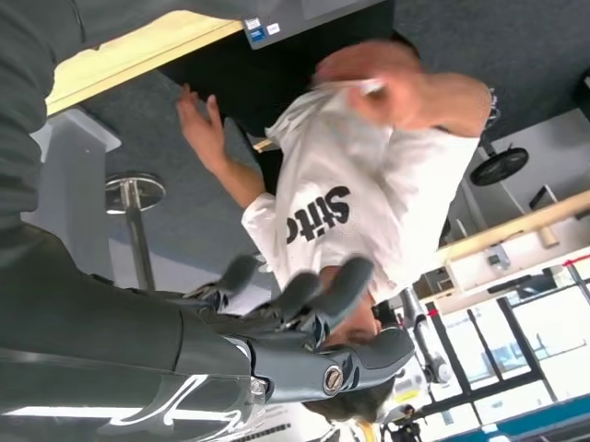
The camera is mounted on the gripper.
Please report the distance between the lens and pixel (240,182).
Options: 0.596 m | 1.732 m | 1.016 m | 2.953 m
1.016 m
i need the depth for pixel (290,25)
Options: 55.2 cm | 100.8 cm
55.2 cm
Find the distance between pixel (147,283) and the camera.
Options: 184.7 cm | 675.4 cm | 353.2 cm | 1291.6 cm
184.7 cm
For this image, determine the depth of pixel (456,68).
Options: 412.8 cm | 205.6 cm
205.6 cm
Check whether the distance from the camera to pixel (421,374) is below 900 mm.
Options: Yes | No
No
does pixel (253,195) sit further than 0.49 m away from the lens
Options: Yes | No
Yes
